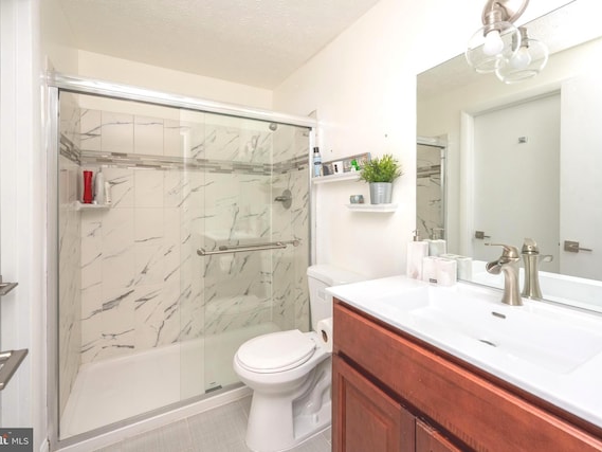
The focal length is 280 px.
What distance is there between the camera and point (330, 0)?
152cm

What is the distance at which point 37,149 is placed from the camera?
1.19m

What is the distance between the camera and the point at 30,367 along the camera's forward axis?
1143 mm

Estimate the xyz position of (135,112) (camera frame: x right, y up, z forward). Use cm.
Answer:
(-130, 89, 220)

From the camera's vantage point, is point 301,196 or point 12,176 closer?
point 12,176

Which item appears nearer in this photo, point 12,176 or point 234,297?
point 12,176

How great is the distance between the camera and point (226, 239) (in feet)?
6.37

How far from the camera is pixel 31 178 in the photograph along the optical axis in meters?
1.13

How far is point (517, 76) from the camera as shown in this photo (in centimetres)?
105

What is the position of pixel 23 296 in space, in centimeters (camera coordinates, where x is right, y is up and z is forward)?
(-111, -28, 112)

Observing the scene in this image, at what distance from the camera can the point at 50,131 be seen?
1325 mm

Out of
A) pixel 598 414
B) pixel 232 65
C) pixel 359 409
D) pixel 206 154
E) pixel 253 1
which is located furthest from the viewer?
pixel 232 65

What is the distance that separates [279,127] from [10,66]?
1390 mm

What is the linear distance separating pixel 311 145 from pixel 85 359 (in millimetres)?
2332

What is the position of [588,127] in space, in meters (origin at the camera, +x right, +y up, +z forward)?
(0.92, 0.31, 0.91)

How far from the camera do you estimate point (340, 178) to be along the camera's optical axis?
1.76 m

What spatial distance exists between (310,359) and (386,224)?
818 millimetres

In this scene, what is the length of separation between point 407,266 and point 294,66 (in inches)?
72.7

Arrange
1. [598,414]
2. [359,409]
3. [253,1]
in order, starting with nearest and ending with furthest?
[598,414] < [359,409] < [253,1]

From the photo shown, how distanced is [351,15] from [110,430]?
264 cm

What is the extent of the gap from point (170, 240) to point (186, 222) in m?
0.53

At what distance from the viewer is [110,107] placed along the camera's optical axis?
213cm

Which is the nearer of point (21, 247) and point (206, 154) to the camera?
point (21, 247)
